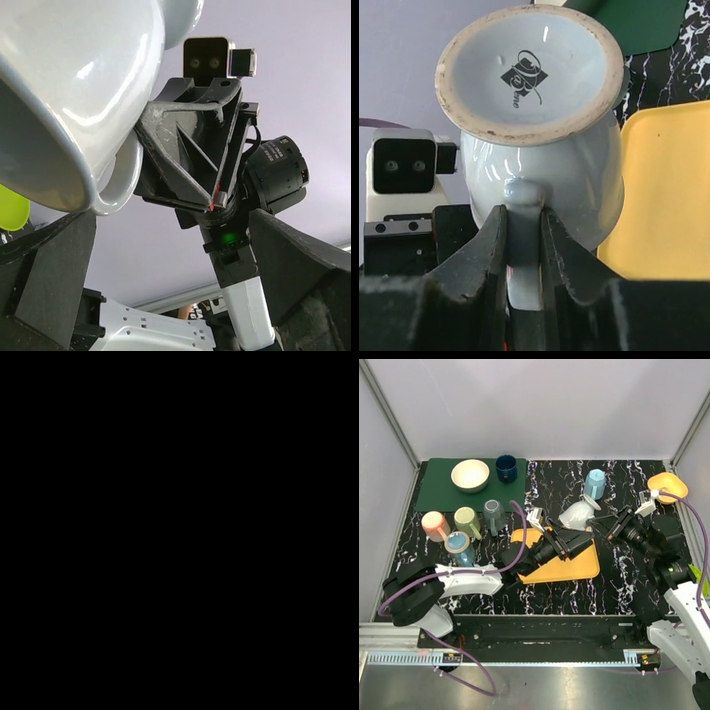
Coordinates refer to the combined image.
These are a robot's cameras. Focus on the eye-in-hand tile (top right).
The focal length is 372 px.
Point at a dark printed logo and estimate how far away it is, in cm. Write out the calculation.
Pixel: (523, 81)
Edges: (511, 87), (545, 71)
Size in the image = √((545 − 511)² + (87 − 71)²) = 38 px
Physical size ≈ 1.4 cm
Distance = focal length × physical size / size in the image = 372 × 1.4 / 38 = 13.7 cm
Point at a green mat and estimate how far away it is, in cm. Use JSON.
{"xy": [653, 5], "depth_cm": 52.6}
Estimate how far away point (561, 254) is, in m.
0.093
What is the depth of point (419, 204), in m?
0.262
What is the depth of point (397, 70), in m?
0.794
